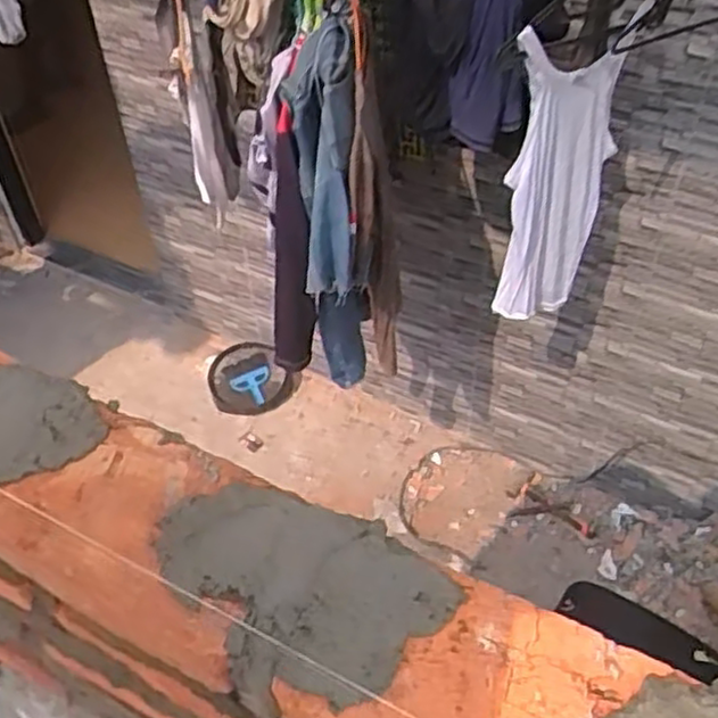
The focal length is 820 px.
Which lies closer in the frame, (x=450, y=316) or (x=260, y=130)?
(x=260, y=130)

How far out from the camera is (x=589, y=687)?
1.273 feet

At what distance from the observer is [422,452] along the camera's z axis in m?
2.638

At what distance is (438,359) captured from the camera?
241.9 cm

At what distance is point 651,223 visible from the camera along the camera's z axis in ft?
5.778

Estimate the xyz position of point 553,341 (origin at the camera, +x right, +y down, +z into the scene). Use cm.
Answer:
(50.9, -4.5, 213.0)

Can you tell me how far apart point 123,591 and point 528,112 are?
3.916ft

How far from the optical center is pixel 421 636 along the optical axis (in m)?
0.409

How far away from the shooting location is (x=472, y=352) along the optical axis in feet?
7.594

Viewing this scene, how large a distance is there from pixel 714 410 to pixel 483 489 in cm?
74.2

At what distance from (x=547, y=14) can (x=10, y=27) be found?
1017 millimetres

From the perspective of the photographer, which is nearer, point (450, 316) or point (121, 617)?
point (121, 617)

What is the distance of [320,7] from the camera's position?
1.392 meters

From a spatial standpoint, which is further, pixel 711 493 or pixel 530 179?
pixel 711 493

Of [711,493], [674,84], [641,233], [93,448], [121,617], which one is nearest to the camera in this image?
[121,617]

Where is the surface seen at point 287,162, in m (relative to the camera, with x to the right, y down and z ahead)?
(-0.126, -0.346, 1.427)

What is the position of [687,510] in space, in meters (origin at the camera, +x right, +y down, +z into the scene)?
(0.898, 0.413, 2.233)

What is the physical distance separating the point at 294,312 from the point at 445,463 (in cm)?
106.2

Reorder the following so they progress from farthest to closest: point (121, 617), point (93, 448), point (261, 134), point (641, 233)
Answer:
1. point (641, 233)
2. point (261, 134)
3. point (93, 448)
4. point (121, 617)

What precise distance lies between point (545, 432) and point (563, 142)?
109.7cm

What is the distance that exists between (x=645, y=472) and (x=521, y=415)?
371 mm

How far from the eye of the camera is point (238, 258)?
8.497 feet

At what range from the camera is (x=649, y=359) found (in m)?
1.991
